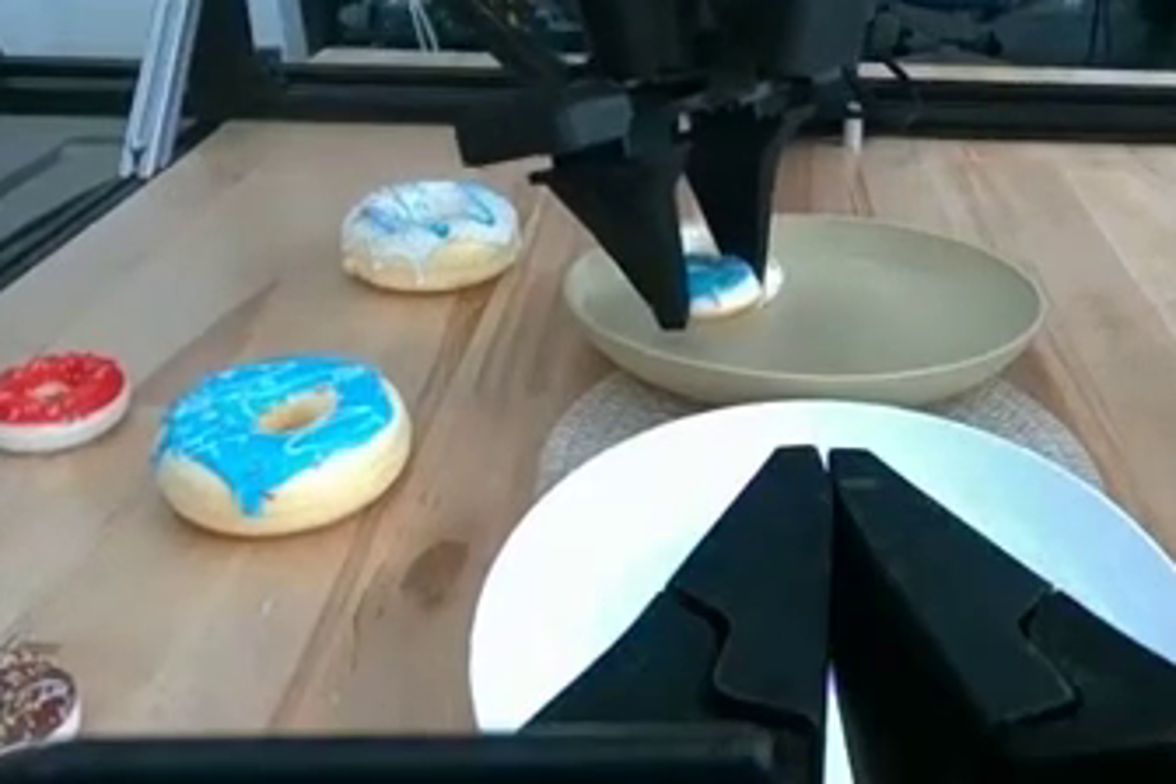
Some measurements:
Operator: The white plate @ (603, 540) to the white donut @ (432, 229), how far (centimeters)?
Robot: 24.4
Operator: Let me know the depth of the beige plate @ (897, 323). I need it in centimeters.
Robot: 49.1
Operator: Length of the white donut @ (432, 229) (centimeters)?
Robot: 8.1
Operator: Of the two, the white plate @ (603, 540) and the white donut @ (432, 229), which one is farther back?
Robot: white donut
